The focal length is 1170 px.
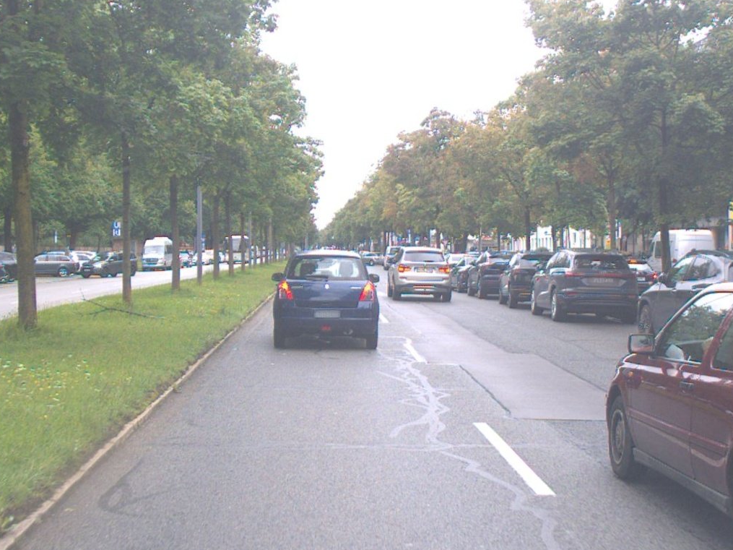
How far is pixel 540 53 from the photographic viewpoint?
27.9 metres

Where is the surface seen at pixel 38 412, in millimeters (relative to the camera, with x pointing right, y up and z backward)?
(-2515, -1001, -8928)

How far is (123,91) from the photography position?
20207 mm

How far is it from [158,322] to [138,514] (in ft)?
47.1

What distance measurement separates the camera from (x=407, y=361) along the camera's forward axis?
16.6m

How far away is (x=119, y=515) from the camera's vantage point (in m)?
6.80

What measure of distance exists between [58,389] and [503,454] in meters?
4.21

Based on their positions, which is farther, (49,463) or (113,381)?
(113,381)

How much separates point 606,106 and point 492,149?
1924cm

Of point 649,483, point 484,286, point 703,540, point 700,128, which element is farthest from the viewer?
point 484,286

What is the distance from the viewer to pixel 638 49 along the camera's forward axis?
25384 millimetres

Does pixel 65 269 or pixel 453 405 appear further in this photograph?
pixel 65 269

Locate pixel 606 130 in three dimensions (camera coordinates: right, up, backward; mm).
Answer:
(5279, 3028, -25717)

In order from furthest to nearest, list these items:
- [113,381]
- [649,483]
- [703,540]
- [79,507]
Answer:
1. [113,381]
2. [649,483]
3. [79,507]
4. [703,540]

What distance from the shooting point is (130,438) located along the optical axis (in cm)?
936

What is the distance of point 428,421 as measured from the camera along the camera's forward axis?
10.7 meters

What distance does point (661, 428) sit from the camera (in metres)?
7.22

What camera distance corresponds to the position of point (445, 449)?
913 centimetres

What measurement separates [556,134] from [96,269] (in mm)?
54246

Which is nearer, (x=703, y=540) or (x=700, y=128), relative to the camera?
(x=703, y=540)

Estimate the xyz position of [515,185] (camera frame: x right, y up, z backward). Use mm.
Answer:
(5943, 3421, -46662)

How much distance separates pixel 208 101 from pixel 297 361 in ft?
26.3

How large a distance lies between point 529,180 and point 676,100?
15095mm
